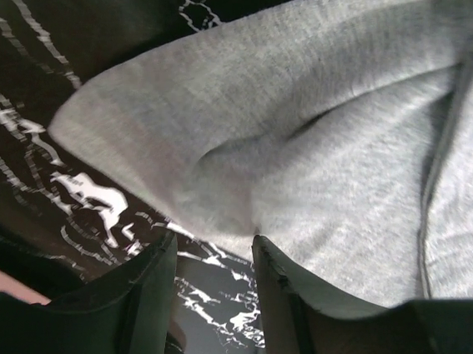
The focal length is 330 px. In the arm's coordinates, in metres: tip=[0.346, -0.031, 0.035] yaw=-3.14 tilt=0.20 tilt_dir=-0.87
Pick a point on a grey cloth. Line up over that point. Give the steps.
Grey cloth: pixel (314, 123)
Where the gripper would land: (217, 227)
Gap right in the image: about 0.034 m
Gap up in the image: about 0.060 m
Image right, in the arm's axes = (cos(yaw), sin(yaw)) = (cos(-3.14), sin(-3.14)) = (-1.000, -0.002)
Image up, in the arm's axes = (-sin(yaw), cos(yaw)) = (0.002, -1.000)
Move = gap right * image right + gap up * image up = 0.034 * (-1.000, -0.002) + 0.060 * (0.002, -1.000) = (-0.034, -0.060) m
Target = tip + move = (0.346, -0.031) + (-0.034, -0.060) = (0.312, -0.091) m
Distance to move = sqrt((-0.034)^2 + (-0.060)^2) = 0.069 m
Already lined up (within 0.02 m)? 0.069 >= 0.02, so no
